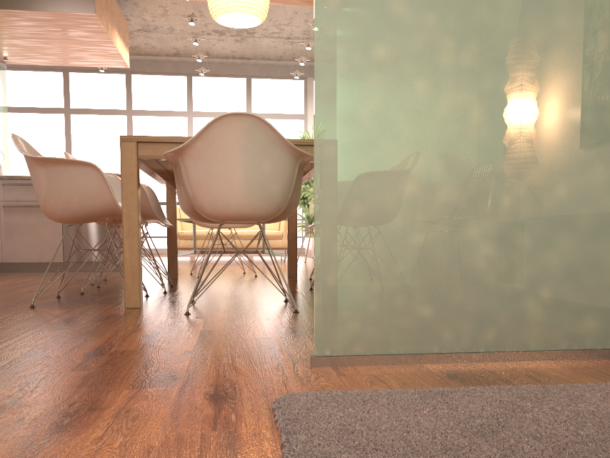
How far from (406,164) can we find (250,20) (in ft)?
10.4

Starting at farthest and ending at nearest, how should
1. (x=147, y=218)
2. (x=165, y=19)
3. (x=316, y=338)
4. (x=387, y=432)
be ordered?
(x=165, y=19) > (x=147, y=218) > (x=316, y=338) > (x=387, y=432)

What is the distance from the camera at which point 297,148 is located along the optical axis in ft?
9.29

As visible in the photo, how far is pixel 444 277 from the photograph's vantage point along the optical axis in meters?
1.69

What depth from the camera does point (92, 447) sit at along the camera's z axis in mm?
1014

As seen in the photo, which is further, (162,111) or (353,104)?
(162,111)

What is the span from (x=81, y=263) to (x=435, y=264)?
5.03 meters

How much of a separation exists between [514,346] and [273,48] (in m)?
9.59

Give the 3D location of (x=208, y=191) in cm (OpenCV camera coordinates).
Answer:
(-42, -16, 281)

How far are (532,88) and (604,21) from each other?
0.89ft

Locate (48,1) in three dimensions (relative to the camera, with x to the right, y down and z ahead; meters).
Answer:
(-2.60, -2.29, 6.73)

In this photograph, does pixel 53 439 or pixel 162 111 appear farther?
pixel 162 111

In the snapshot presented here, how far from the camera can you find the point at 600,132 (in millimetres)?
1742

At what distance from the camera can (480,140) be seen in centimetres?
170

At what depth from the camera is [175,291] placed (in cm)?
395

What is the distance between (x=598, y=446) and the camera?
36.5 inches

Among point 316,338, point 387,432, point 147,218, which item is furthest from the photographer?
point 147,218

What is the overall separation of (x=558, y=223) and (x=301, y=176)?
5.42 ft

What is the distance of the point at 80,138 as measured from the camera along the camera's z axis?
11024 millimetres

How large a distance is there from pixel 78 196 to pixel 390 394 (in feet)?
7.46

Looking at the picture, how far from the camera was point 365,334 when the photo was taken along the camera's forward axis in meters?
1.66

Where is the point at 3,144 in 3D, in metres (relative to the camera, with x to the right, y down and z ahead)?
(-3.95, -1.09, 8.53)

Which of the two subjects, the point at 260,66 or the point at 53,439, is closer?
the point at 53,439
